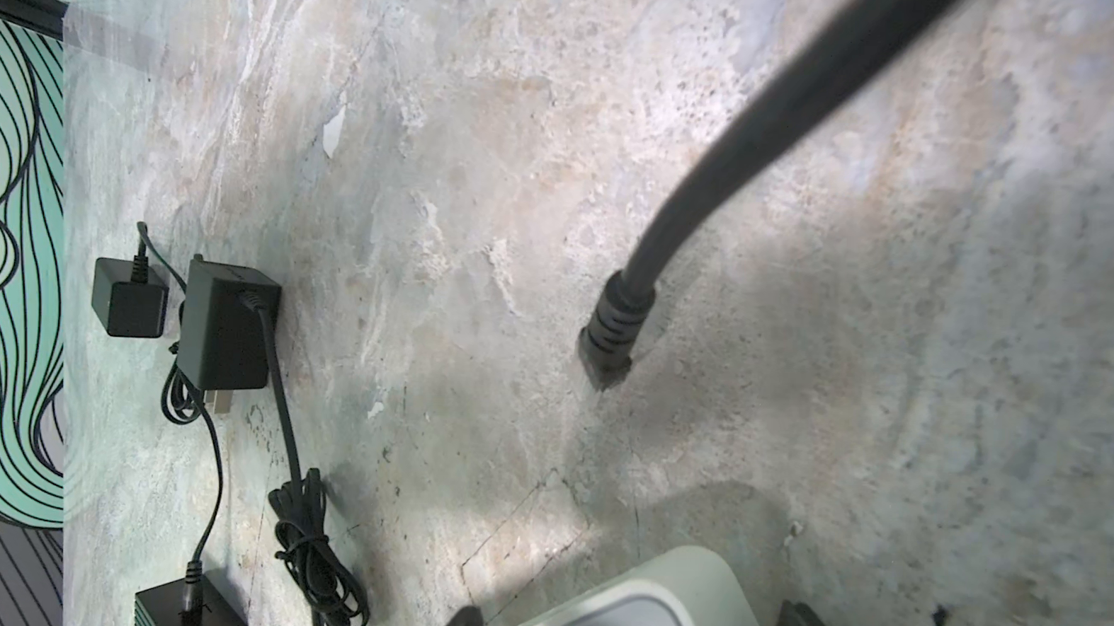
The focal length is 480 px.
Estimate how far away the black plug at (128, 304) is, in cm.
29.7
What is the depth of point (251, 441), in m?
0.240
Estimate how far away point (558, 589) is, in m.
0.130
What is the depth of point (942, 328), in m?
0.084
